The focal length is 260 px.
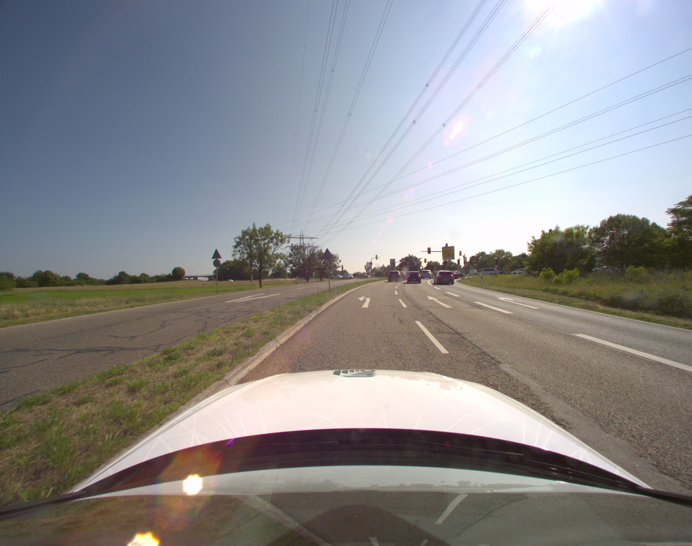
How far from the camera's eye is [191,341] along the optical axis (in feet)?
17.1

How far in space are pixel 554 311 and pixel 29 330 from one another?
53.9 ft

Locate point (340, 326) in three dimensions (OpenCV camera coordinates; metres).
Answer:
(-0.29, 1.50, 7.07)

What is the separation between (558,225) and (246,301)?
144 feet

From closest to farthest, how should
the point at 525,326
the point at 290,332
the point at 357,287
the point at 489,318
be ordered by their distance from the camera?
the point at 290,332 < the point at 525,326 < the point at 489,318 < the point at 357,287

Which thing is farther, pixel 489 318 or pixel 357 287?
pixel 357 287

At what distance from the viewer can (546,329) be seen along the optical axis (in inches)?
255

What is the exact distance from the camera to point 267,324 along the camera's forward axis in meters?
6.45

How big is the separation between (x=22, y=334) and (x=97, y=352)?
410 centimetres

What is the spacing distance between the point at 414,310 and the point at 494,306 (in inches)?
134

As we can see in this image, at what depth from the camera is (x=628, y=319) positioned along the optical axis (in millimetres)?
7836

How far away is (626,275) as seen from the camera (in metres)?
16.0

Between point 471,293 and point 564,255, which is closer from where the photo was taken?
point 471,293

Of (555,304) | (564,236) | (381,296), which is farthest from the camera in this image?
(564,236)

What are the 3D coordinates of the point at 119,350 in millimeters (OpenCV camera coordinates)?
(-4646, 1560, 5203)

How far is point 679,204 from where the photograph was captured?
30390 millimetres

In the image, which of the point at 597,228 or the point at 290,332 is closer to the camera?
the point at 290,332

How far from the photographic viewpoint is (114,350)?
5.25 meters

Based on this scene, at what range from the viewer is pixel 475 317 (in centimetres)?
818

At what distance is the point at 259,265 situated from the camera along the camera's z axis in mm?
29499

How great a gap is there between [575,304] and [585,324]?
4848 millimetres

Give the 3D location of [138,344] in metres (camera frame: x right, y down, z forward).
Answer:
(-4.63, 1.56, 5.64)

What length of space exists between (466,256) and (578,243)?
115ft
